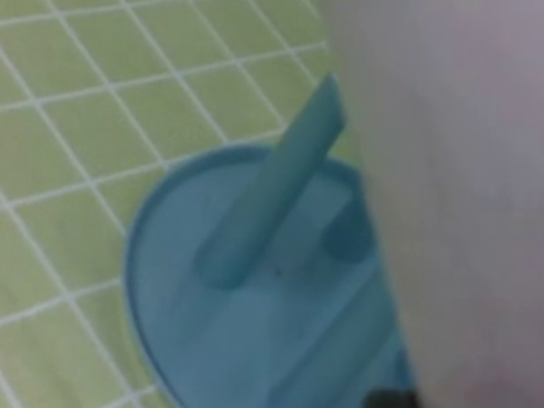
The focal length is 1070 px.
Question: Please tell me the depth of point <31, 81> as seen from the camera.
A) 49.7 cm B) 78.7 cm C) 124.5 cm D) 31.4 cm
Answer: A

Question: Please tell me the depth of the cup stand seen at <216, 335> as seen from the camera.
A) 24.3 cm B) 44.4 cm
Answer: B

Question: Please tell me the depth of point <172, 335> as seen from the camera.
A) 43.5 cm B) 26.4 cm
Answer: A

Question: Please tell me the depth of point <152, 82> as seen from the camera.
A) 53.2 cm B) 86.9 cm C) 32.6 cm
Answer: A

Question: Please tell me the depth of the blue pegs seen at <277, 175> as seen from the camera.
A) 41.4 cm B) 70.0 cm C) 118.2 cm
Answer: A

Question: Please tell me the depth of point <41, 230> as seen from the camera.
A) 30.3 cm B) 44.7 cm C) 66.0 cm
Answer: B

